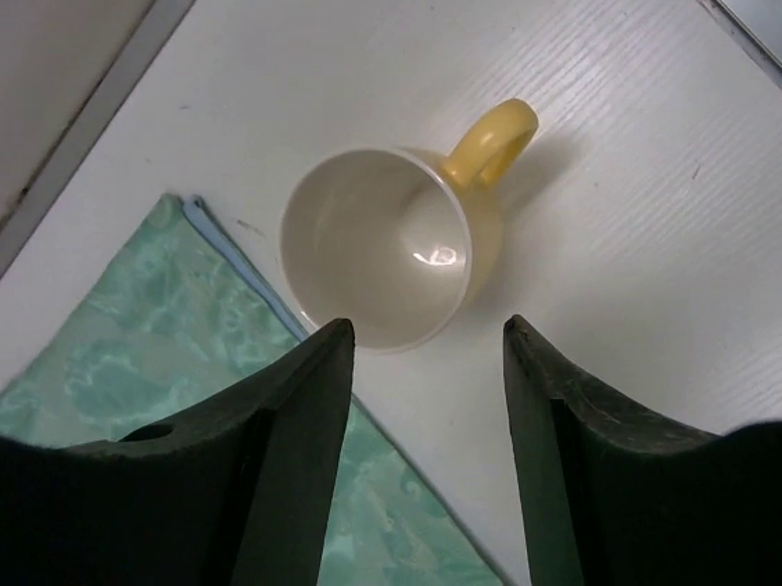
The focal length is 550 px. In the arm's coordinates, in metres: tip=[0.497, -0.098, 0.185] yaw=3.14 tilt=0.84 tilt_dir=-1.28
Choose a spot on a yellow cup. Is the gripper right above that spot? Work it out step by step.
Yellow cup: pixel (393, 232)
Where the gripper would land: (526, 269)
Error right in the image ≈ -0.072 m
Error up in the image ≈ 0.021 m
Image right, in the arm's axes = (cos(yaw), sin(yaw)) = (cos(3.14), sin(3.14)) = (-1.000, 0.002)
Image up, in the arm's axes = (-sin(yaw), cos(yaw)) = (-0.002, -1.000)
Move = error right * image right + error up * image up = -0.072 * (-1.000, 0.002) + 0.021 * (-0.002, -1.000) = (0.072, -0.021) m
New position = tip + move = (0.497, -0.098) + (0.072, -0.021) = (0.569, -0.119) m
Length of the move = sqrt(0.072^2 + (-0.021)^2) = 0.075 m
Lined up (within 0.02 m)? 0.075 >= 0.02, so no
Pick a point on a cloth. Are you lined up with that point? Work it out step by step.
Cloth: pixel (176, 322)
Where the gripper would land: (526, 269)
Error right in the image ≈ -0.229 m
Error up in the image ≈ -0.038 m
Image right, in the arm's axes = (cos(yaw), sin(yaw)) = (cos(3.14), sin(3.14)) = (-1.000, 0.002)
Image up, in the arm's axes = (-sin(yaw), cos(yaw)) = (-0.002, -1.000)
Move = error right * image right + error up * image up = -0.229 * (-1.000, 0.002) + (-0.038) * (-0.002, -1.000) = (0.229, 0.038) m
New position = tip + move = (0.497, -0.098) + (0.229, 0.038) = (0.726, -0.060) m
Length of the move = sqrt(0.229^2 + 0.038^2) = 0.232 m
Lined up (within 0.02 m)? 0.232 >= 0.02, so no
